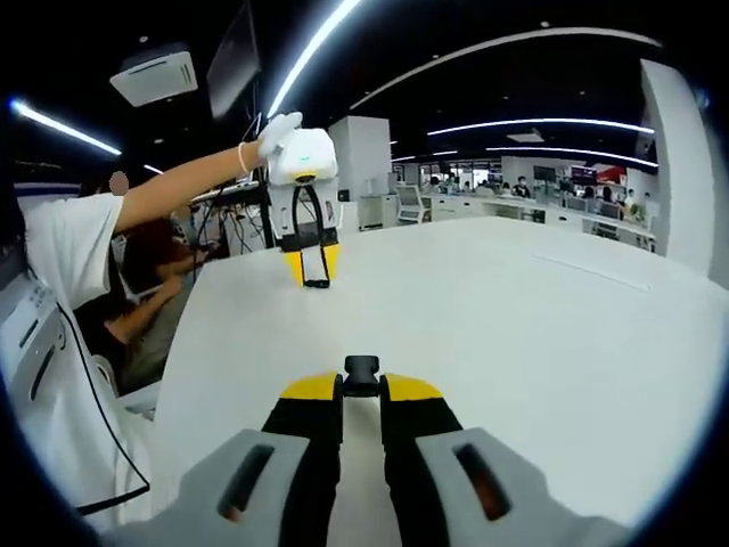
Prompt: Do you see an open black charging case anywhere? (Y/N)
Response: N

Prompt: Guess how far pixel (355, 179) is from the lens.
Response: about 186.5in

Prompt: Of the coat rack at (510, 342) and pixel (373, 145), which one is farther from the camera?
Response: no coat rack visible

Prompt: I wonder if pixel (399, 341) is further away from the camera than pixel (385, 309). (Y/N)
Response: N

